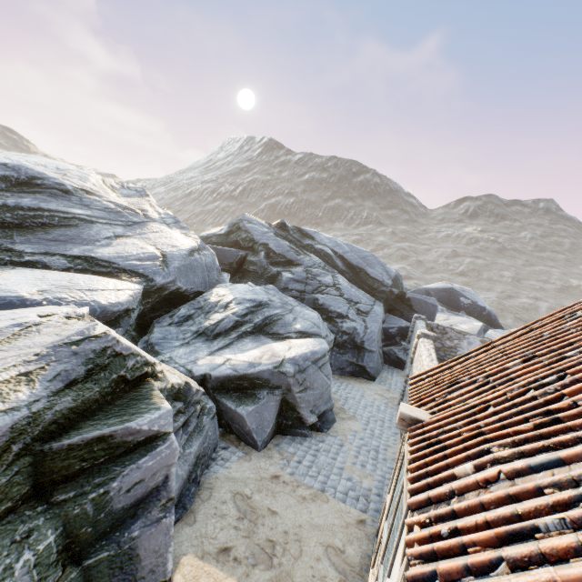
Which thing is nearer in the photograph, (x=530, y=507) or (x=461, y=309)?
(x=530, y=507)

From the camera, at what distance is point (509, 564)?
1809 millimetres

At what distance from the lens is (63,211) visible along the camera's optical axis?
10484mm

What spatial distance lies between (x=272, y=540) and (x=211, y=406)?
307 centimetres

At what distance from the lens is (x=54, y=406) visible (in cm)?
324

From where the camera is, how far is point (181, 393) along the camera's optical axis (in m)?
6.05

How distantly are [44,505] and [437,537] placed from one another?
3844 millimetres

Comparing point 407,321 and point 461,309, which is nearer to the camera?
point 407,321

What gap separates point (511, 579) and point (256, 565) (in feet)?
15.0

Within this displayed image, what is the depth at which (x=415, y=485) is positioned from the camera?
2936 millimetres

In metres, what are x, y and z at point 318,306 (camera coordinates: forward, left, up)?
(15.16, -1.45, -0.83)

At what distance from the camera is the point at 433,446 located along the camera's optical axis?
137 inches

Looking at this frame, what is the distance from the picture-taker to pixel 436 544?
218cm

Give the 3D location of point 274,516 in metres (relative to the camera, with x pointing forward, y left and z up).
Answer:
(5.71, 0.33, -4.44)

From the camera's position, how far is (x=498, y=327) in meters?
23.5

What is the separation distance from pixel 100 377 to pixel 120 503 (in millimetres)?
1551

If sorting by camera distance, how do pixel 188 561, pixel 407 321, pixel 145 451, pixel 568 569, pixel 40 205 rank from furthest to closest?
pixel 407 321 > pixel 40 205 > pixel 188 561 > pixel 145 451 > pixel 568 569

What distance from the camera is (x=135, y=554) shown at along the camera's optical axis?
11.7 feet

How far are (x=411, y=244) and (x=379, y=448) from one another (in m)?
74.3

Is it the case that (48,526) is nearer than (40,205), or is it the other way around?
(48,526)

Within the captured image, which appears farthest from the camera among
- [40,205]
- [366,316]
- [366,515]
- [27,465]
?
[366,316]

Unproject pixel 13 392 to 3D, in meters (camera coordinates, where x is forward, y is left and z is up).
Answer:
(2.98, 2.85, -1.04)

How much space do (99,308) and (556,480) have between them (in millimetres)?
7964
